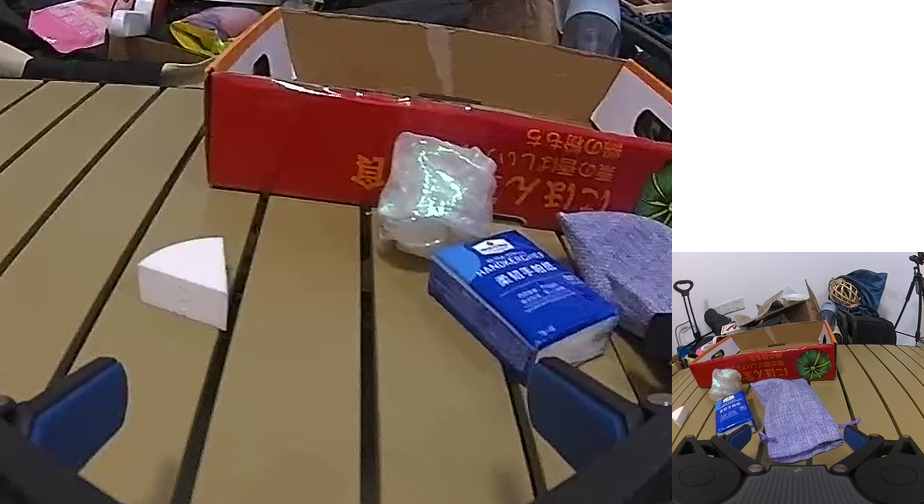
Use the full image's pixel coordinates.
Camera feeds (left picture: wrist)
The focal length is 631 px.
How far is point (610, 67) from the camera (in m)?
0.54
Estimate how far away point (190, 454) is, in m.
0.20
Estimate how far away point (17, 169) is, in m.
0.38
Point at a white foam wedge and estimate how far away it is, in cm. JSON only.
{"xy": [183, 280], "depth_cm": 26.1}
